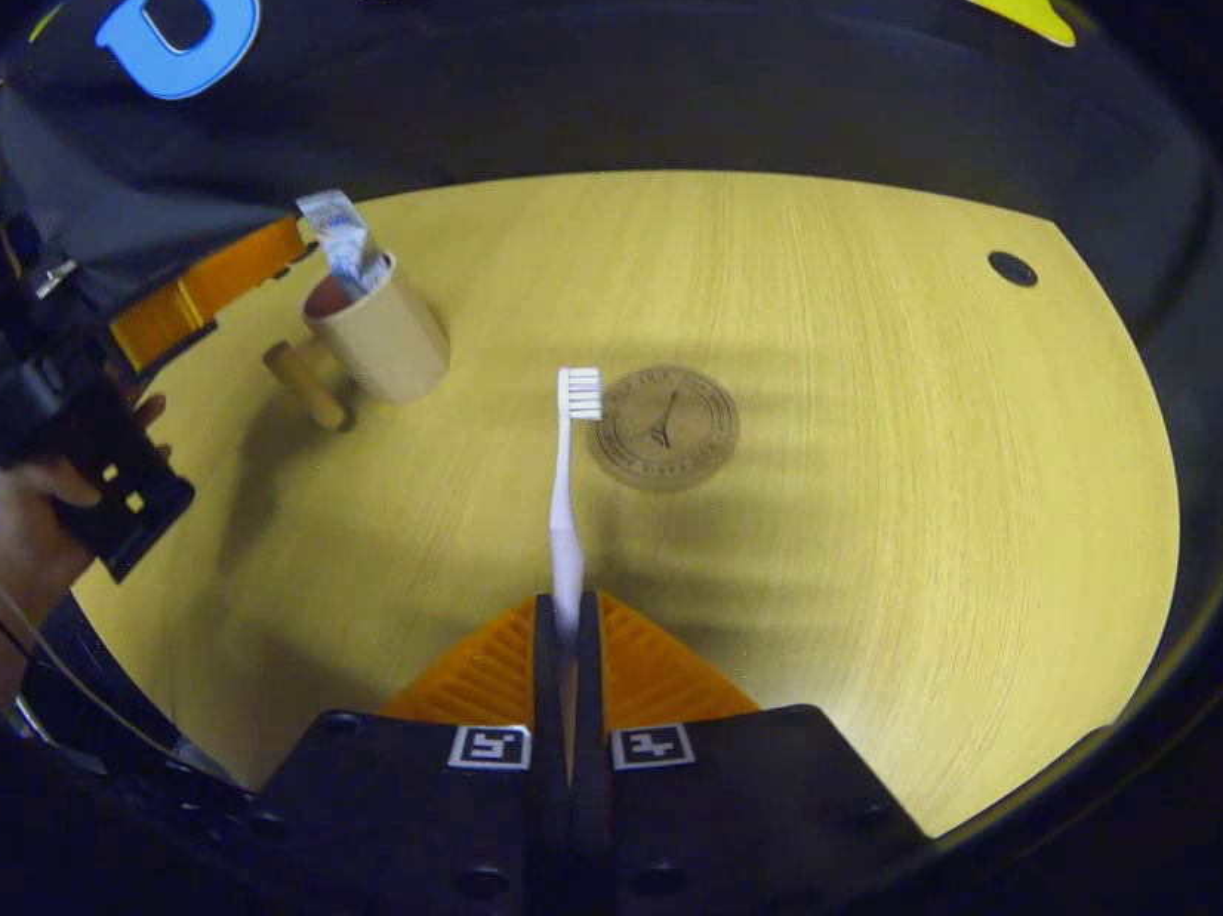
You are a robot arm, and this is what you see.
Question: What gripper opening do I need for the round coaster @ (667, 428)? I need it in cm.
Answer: about 8.9cm

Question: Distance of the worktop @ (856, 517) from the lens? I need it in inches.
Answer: about 8.4in

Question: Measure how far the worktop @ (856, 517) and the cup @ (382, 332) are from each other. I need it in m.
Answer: about 0.320m

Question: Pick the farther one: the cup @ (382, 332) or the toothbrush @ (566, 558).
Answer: the cup

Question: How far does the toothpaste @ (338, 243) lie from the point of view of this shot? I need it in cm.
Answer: about 26.5cm

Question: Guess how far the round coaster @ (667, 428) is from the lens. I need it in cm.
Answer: about 28.4cm

